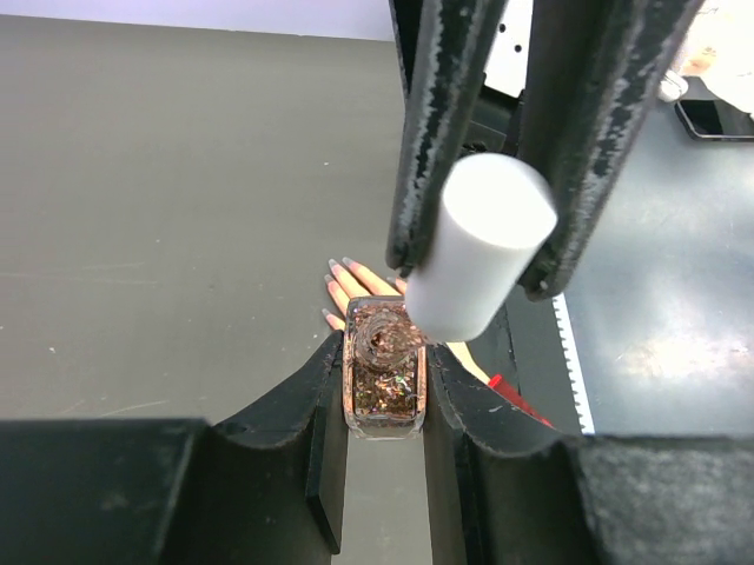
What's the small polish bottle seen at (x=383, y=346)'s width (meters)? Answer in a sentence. The true width of the small polish bottle seen at (x=383, y=346) is 0.02 m.
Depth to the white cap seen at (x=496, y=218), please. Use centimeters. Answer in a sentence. Along the camera's viewing axis, the white cap seen at (x=496, y=218) is 6 cm out.
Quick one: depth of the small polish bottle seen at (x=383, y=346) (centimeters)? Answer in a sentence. The camera is separated from the small polish bottle seen at (x=383, y=346) by 12 cm.
